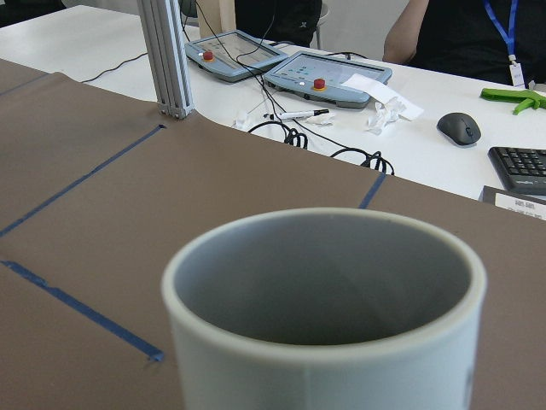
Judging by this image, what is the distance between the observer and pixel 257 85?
108.9 cm

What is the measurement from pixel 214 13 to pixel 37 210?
3.239 ft

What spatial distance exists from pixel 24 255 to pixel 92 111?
381mm

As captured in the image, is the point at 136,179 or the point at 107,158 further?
the point at 107,158

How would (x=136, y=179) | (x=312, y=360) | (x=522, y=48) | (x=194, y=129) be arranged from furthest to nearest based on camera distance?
(x=522, y=48) → (x=194, y=129) → (x=136, y=179) → (x=312, y=360)

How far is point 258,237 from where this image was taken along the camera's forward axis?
0.141m

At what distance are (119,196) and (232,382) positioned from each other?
21.06 inches

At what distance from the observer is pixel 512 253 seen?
1.614 ft

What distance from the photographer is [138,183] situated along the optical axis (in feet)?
1.976

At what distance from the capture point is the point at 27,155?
2.177 feet

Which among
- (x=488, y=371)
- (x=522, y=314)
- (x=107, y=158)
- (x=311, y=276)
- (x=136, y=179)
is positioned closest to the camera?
(x=311, y=276)

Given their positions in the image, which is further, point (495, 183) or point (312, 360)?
point (495, 183)

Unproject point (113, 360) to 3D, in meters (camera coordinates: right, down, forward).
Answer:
(-0.159, 0.154, 0.388)

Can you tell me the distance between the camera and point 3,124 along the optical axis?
745 mm

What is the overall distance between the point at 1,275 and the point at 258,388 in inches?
19.58

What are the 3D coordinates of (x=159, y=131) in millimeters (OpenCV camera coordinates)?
(-207, -130, 716)

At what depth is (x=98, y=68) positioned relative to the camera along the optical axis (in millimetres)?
1193

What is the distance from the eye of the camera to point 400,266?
0.142 meters

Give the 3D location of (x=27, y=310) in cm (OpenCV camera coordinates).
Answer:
(-27.0, 11.7, 43.1)

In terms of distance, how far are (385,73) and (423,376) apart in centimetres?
107.2

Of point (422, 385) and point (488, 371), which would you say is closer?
point (422, 385)

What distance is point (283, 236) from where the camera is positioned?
141mm

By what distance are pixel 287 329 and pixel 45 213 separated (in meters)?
0.516
